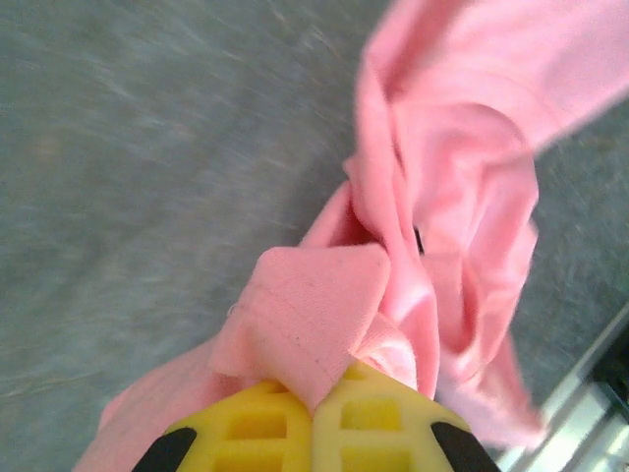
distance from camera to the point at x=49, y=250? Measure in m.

0.239 metres

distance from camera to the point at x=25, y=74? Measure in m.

0.256 metres

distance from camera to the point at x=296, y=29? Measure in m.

0.306 metres

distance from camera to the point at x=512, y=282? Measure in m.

0.250 metres

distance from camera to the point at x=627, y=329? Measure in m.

0.318 metres

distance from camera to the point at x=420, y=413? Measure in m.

0.066 metres

